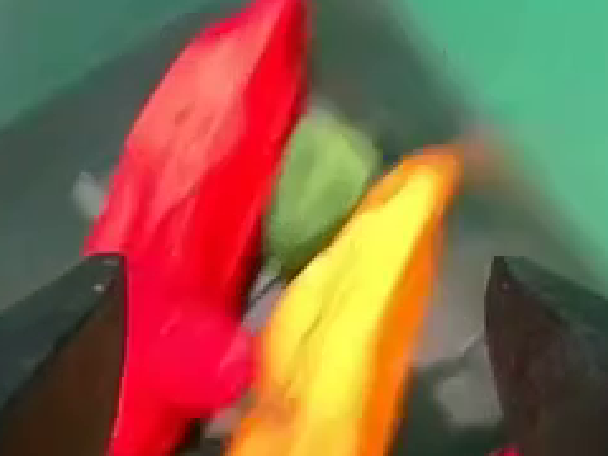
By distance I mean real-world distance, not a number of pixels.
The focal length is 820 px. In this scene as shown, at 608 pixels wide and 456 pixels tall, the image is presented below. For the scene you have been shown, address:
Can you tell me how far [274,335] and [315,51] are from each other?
100mm

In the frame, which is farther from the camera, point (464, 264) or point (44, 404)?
point (464, 264)

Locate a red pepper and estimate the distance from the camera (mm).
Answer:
(201, 196), 180 mm

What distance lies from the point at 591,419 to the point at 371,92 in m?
0.155

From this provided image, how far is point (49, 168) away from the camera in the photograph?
0.228 metres

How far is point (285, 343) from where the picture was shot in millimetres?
156

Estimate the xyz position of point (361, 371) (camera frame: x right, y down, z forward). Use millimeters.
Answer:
(9, 25, 150)

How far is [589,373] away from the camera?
0.082 metres

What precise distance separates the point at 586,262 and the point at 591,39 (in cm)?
6.1

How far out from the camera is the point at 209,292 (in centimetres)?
17.7

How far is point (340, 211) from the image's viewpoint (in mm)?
193

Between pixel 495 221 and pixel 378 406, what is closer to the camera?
pixel 378 406

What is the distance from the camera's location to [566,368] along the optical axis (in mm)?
86

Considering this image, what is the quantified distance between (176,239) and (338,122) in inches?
2.68

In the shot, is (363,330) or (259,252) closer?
(363,330)

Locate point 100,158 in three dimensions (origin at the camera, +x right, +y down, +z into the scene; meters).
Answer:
(-0.058, -0.020, 0.228)

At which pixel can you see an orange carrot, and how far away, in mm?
(325, 373), 150 mm

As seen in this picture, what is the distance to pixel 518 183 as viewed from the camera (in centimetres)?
21.9

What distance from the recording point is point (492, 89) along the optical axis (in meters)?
0.225
